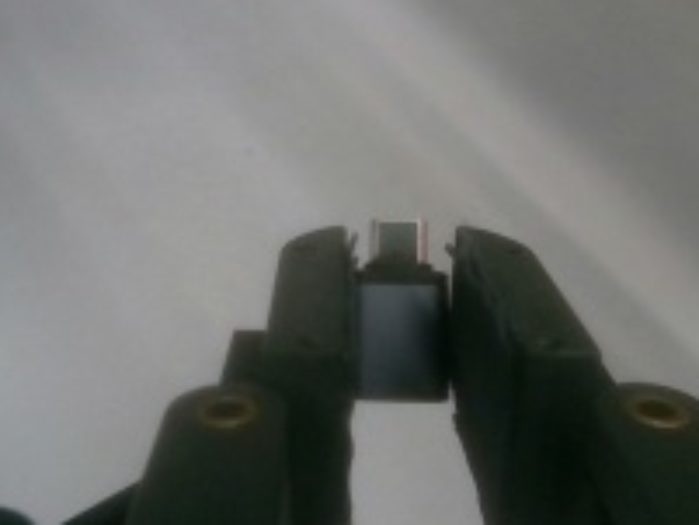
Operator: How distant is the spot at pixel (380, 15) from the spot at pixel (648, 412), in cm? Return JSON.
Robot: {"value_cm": 18.3}
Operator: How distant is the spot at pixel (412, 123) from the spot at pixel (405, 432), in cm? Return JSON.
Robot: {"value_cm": 8.7}
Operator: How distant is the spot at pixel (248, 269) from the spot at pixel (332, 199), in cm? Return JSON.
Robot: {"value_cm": 2.9}
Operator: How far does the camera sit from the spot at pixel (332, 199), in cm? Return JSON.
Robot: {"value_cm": 20.0}
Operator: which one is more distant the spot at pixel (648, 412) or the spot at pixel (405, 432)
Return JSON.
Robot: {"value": "spot at pixel (405, 432)"}
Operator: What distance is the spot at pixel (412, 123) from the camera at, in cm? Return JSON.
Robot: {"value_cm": 21.2}
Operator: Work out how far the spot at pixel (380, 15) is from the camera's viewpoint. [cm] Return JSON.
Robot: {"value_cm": 23.0}
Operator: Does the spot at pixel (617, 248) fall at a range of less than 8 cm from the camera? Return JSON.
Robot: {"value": false}
